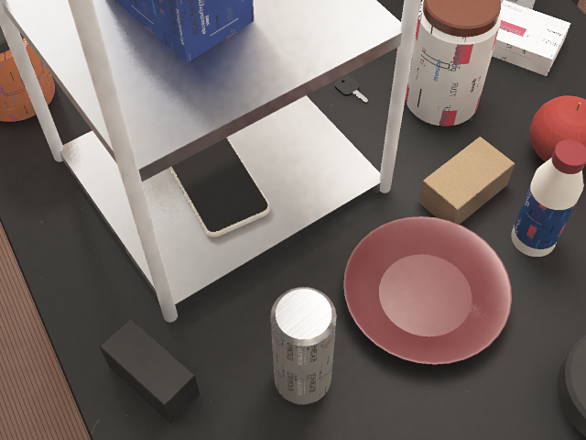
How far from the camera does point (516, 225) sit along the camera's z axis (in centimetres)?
82.6

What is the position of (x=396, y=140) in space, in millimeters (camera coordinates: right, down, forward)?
(103, -79, 808)

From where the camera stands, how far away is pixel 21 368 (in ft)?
5.151

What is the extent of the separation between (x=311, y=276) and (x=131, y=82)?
0.279 metres

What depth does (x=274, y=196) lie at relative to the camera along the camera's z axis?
0.859 m

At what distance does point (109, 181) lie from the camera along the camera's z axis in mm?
872

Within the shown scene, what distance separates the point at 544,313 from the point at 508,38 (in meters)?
0.355

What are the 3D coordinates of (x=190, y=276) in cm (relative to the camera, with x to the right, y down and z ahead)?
(-10.1, 5.6, 80.6)

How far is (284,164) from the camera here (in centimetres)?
88.3

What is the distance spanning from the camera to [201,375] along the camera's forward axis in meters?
0.765

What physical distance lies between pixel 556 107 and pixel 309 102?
27.2 centimetres

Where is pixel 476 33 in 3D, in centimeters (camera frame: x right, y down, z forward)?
(18.5, -18.8, 81.4)

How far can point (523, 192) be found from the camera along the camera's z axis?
88.0 cm

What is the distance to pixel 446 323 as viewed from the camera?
0.789 metres

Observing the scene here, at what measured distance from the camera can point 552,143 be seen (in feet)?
2.799

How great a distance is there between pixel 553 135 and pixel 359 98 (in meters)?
0.229

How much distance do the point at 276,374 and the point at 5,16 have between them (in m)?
0.401

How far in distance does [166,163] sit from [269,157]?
275 mm
